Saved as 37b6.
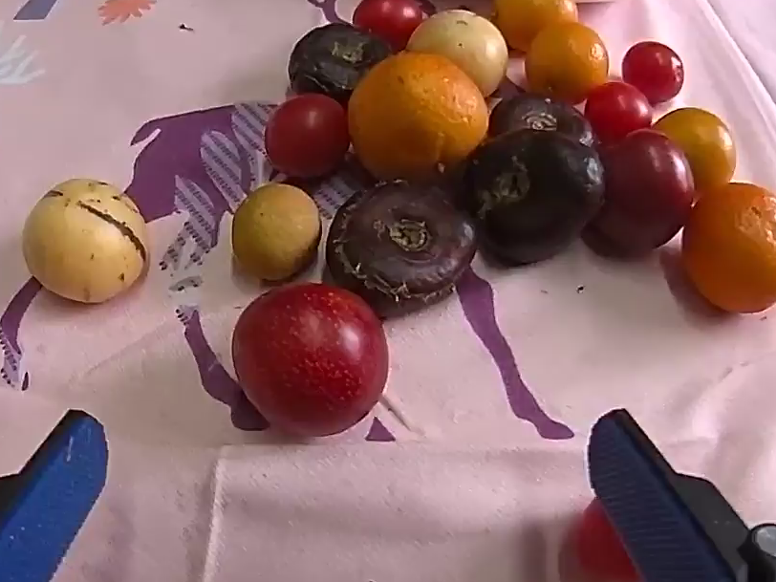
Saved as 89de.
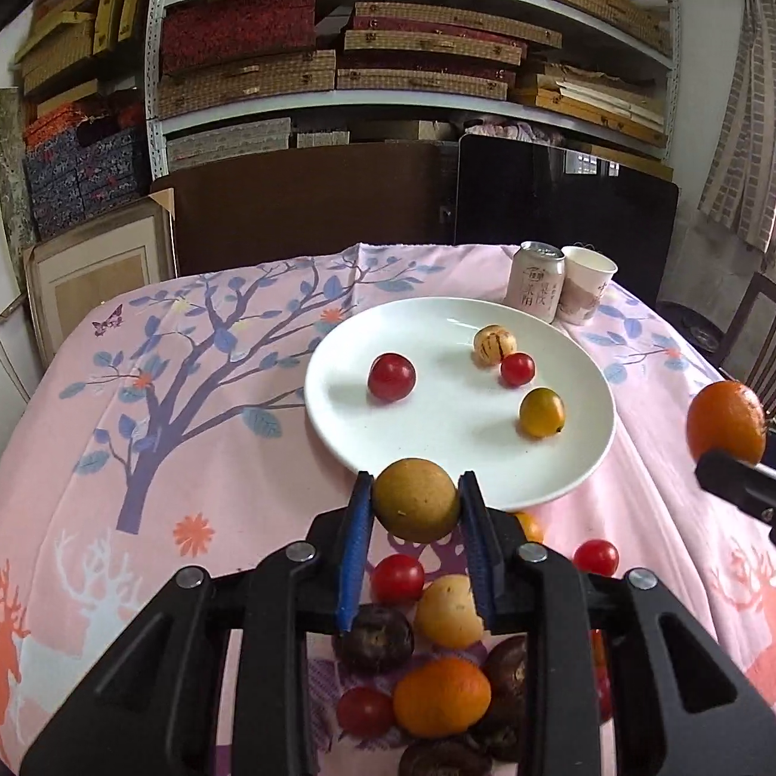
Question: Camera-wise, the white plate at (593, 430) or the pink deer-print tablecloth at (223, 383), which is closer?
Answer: The white plate

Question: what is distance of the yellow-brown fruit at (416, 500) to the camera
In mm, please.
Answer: 104 mm

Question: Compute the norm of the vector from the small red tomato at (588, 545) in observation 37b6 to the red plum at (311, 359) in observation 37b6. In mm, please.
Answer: 87 mm

